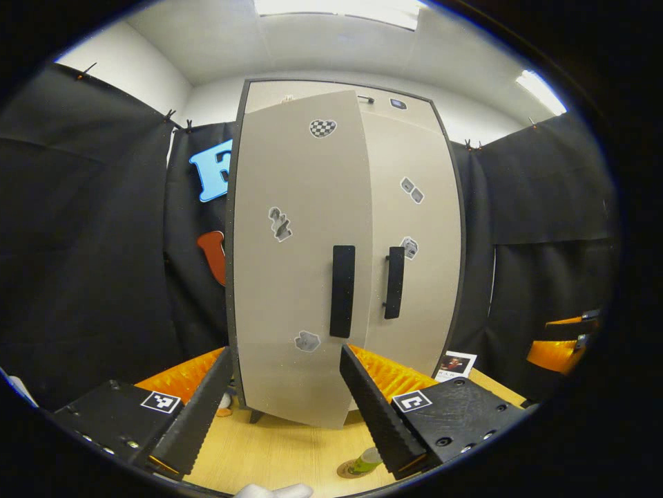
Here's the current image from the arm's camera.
Question: Which one is closer up, pixel (195,116) or pixel (228,271)?
1: pixel (228,271)
2: pixel (195,116)
Answer: 1

Question: Would pixel (193,344) be farther from the viewpoint than pixel (448,367)?
1: No
2: Yes
Answer: 2

Question: Say the depth of pixel (388,136).
1: 35 cm
2: 68 cm
3: 131 cm
Answer: 1

Question: Checking: how far is pixel (243,263) from my camera right now?
1: 18 cm
2: 38 cm
Answer: 2

Question: I'd like the distance from the camera to pixel (382,95).
1: 65 cm
2: 44 cm
3: 97 cm
Answer: 2

